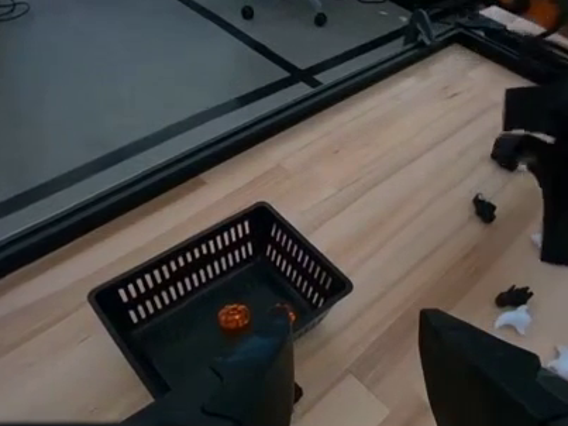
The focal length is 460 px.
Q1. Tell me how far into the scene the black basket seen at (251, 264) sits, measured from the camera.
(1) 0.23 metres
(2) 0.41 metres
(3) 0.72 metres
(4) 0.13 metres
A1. 2

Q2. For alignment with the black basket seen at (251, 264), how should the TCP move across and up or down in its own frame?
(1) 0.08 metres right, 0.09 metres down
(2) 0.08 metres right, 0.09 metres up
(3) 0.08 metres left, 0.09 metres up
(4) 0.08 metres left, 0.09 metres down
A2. 4

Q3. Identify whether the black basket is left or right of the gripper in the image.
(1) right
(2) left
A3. 2

